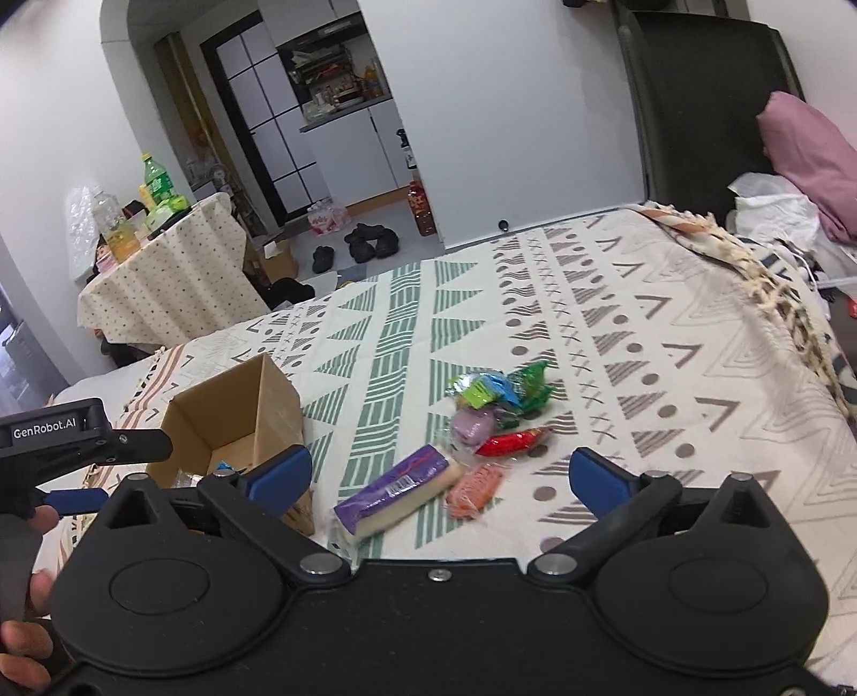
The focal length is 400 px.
(1) If the camera pans right, will the box seen at (239,416) drift toward the middle of the frame?
A) no
B) yes
Solution: A) no
(2) Would the box seen at (239,416) be on the right or left hand side of a person looking over the camera's shoulder?
A) right
B) left
Solution: B) left
